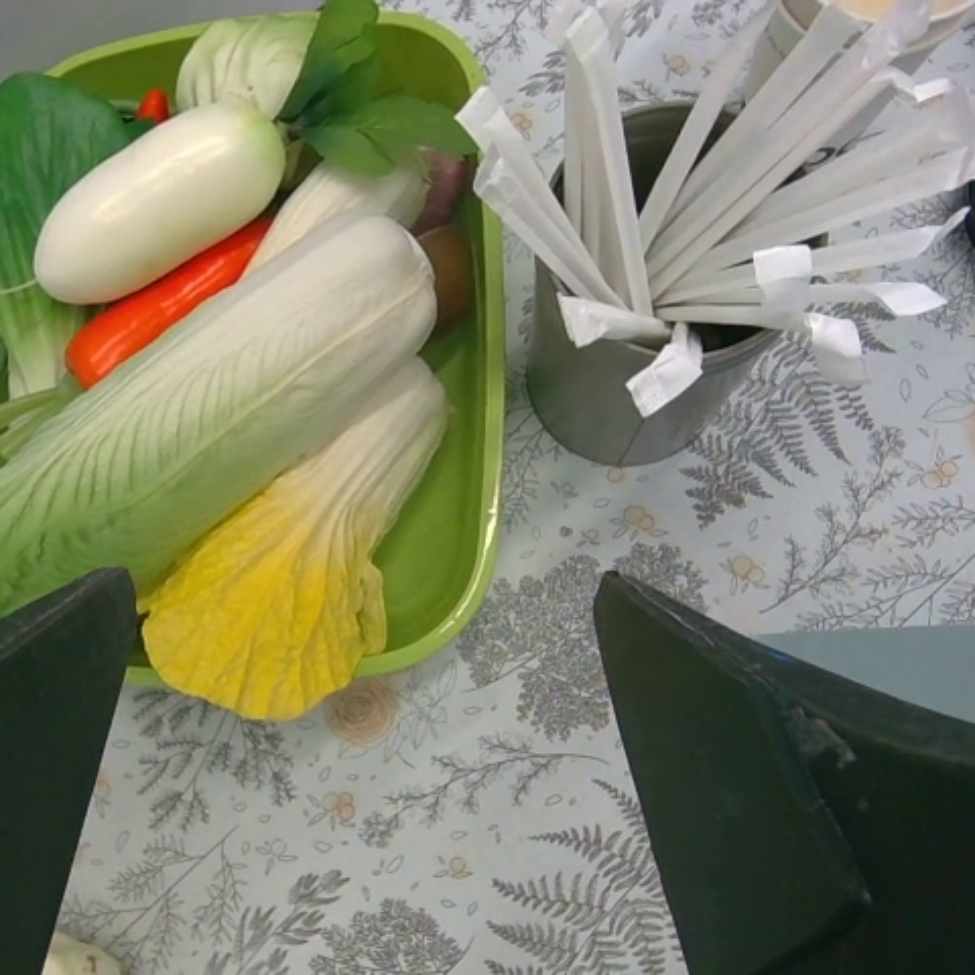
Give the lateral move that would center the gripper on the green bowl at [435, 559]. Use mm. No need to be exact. Right 35 millimeters.
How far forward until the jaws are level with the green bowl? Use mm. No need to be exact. 169 millimeters.
